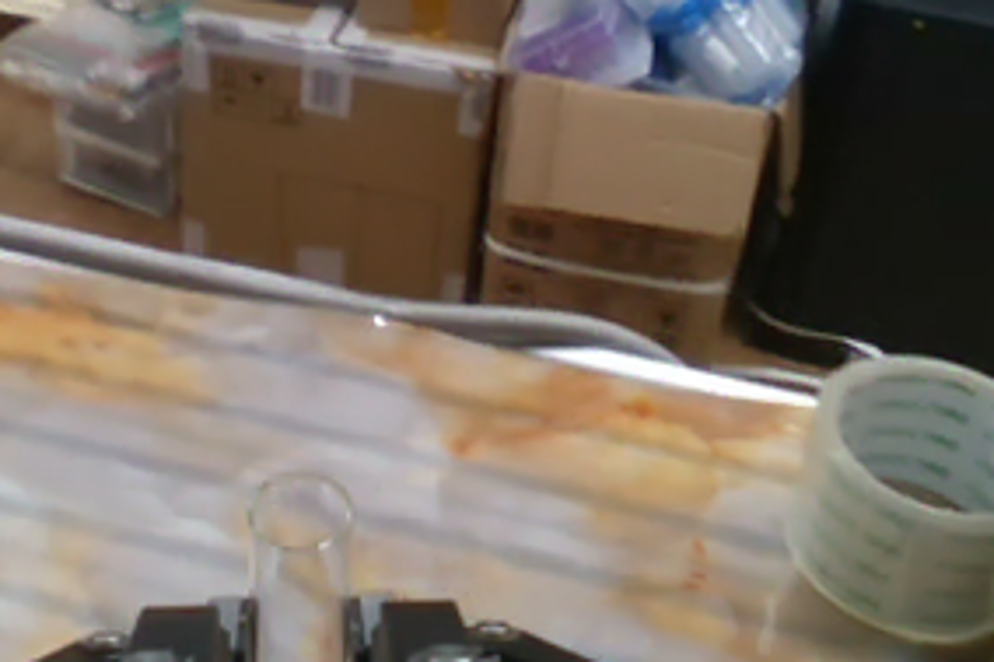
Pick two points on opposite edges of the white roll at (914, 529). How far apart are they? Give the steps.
Actual size: about 10.8 cm
Edge pixels: (887, 630), (958, 369)
Size in the image = sqrt((958 - 887)^2 + (630 - 369)^2) = 270 px
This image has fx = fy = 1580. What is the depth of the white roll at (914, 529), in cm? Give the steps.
Distance = focal length * actual size / size in the image = 1580 * 10.8 / 270 = 63.2 cm
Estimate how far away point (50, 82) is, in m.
2.113
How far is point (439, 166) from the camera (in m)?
1.883
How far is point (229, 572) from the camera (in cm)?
61.2
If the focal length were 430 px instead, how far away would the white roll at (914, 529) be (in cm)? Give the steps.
Distance = focal length * actual size / size in the image = 430 * 10.8 / 270 = 17.2 cm
